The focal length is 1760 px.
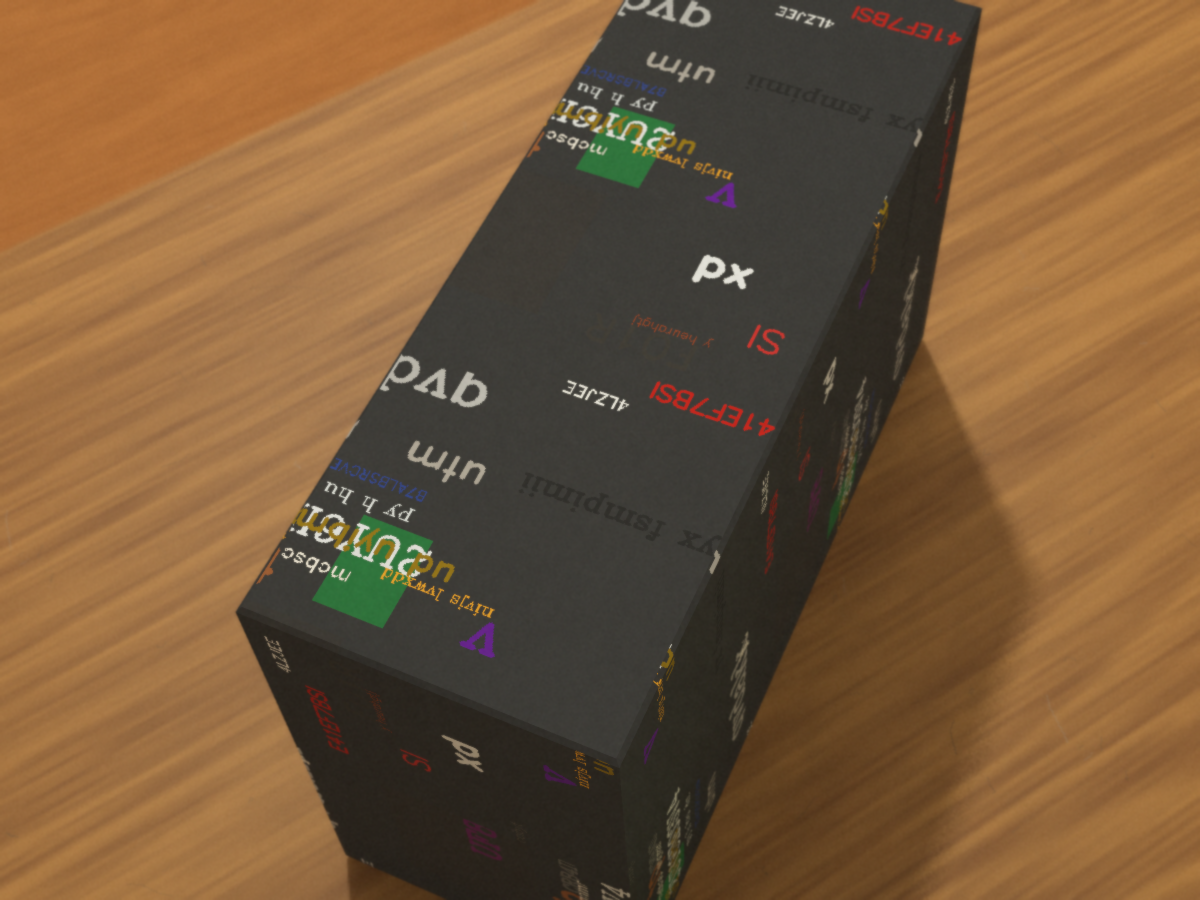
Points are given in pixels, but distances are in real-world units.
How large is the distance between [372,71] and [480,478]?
1.168 meters

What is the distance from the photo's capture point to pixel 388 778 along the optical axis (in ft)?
0.929

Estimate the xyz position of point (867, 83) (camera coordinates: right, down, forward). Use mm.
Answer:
(46, -63, 303)

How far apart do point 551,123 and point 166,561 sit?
0.441 feet

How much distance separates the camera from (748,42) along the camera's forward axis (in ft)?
1.017

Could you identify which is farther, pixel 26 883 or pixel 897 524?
pixel 897 524

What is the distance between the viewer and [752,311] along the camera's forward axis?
10.90 inches

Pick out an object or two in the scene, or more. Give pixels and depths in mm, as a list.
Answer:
- box [619, 450]: 263 mm

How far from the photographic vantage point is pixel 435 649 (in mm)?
246

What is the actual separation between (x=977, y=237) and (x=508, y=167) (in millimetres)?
114

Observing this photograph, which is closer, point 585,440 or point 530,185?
point 585,440

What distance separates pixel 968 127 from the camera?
1.409 ft

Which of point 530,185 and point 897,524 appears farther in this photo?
point 897,524

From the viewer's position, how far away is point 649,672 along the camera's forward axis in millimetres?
243

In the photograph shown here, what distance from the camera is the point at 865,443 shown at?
362 mm

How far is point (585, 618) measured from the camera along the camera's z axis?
0.813 feet

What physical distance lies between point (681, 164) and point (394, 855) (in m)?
0.134

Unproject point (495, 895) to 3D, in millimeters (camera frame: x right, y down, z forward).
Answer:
(-18, 79, 310)
